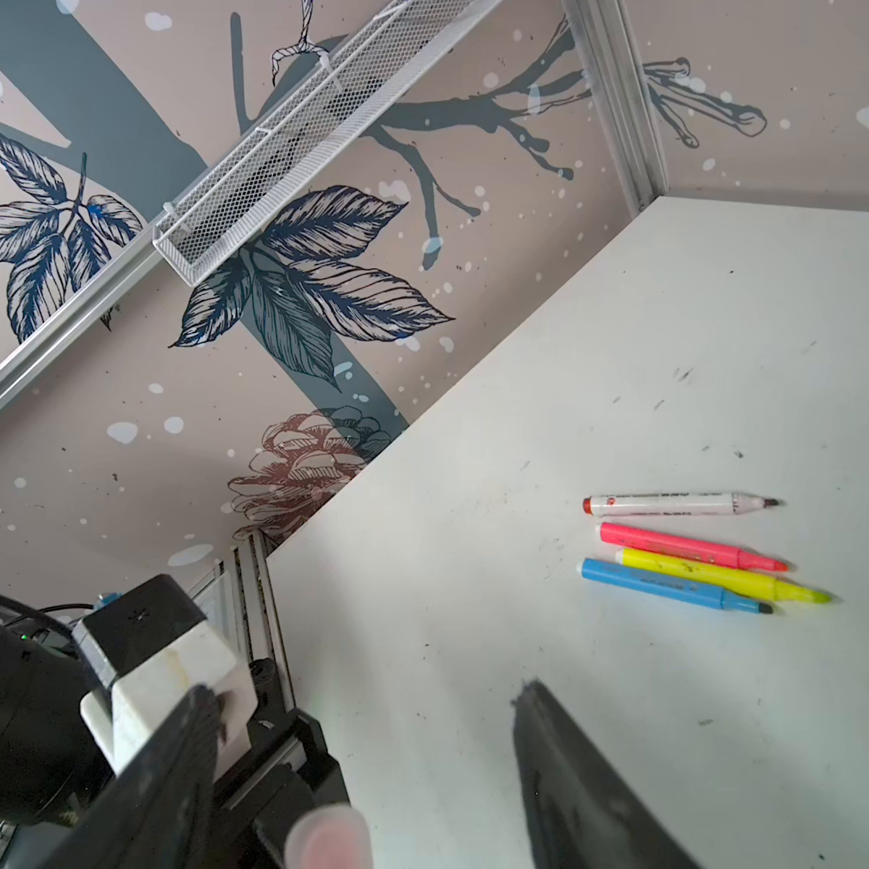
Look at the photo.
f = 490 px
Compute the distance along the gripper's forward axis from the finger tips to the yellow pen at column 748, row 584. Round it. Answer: Along where the gripper points, the separation between its tips and the yellow pen at column 748, row 584 is 0.18 metres.
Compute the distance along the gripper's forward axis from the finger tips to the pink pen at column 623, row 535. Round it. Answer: The forward offset of the pink pen at column 623, row 535 from the gripper's fingertips along the approach axis is 0.25 metres.
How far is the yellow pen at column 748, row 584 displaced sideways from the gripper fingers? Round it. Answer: Lining my fingers up with the yellow pen at column 748, row 584 takes a sideways move of 0.25 metres right.
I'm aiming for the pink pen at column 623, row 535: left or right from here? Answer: The lateral correction needed for the pink pen at column 623, row 535 is to the right.
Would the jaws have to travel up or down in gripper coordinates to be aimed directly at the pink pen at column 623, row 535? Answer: In the gripper frame, the vertical direction toward the pink pen at column 623, row 535 is down.
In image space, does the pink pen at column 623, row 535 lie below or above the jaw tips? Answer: The pink pen at column 623, row 535 appears above the jaw tips in the picture.
